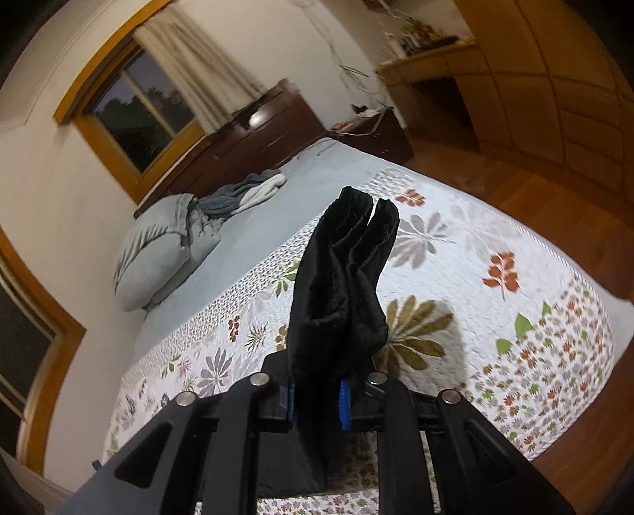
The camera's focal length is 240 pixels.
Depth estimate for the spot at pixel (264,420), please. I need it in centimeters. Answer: 6.4 centimeters
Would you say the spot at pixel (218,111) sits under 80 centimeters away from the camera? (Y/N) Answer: N
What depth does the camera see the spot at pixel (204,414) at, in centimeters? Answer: 6.1 centimeters
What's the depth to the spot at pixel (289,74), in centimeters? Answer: 152.4 centimeters
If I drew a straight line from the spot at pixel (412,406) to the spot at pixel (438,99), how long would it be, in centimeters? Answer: 220.9 centimeters
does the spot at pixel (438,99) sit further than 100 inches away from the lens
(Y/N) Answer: N
